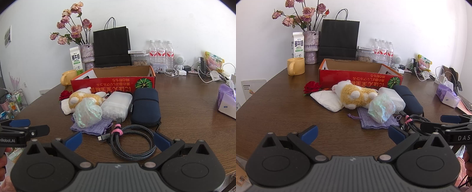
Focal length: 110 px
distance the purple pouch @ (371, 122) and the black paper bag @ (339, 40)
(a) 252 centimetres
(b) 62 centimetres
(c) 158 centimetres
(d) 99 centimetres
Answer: b
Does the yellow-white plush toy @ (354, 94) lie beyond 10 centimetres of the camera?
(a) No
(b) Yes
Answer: b
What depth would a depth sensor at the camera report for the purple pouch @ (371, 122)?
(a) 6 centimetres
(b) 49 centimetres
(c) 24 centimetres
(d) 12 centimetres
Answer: c
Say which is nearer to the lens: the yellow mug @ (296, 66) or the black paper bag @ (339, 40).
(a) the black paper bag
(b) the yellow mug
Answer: b
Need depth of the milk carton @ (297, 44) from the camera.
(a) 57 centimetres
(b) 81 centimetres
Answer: a
